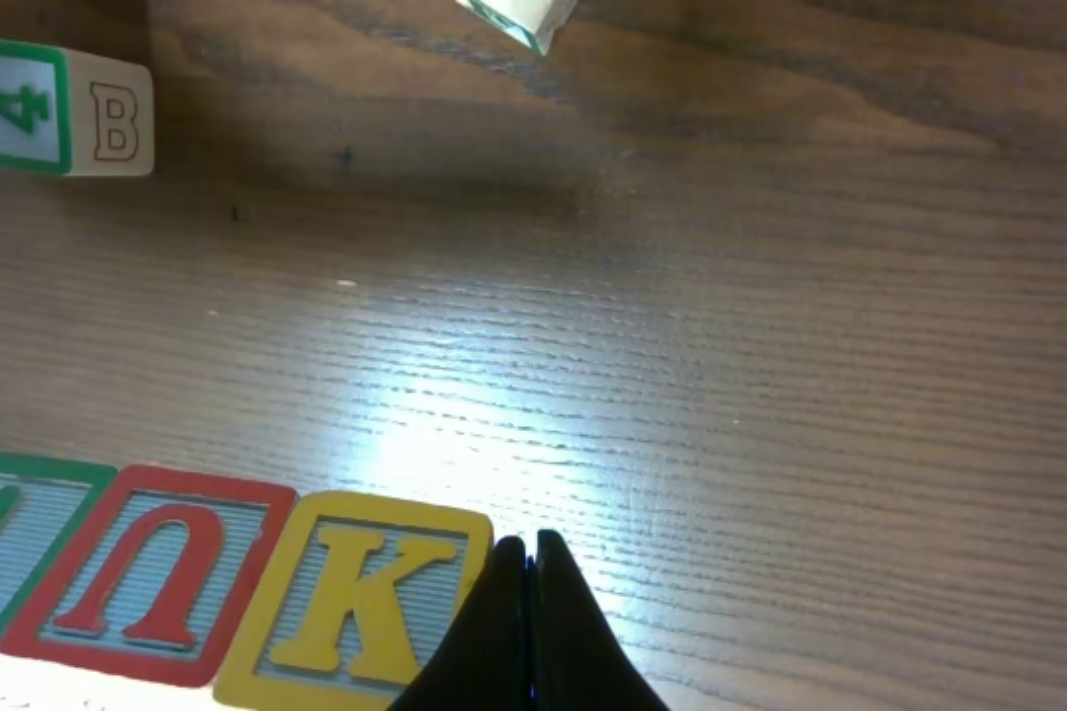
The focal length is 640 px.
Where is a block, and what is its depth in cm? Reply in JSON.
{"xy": [54, 101], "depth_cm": 15.1}
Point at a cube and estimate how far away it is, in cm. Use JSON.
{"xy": [532, 32], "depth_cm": 13.4}
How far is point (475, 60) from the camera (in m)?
0.16
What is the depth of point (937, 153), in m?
0.15
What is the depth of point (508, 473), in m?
0.19
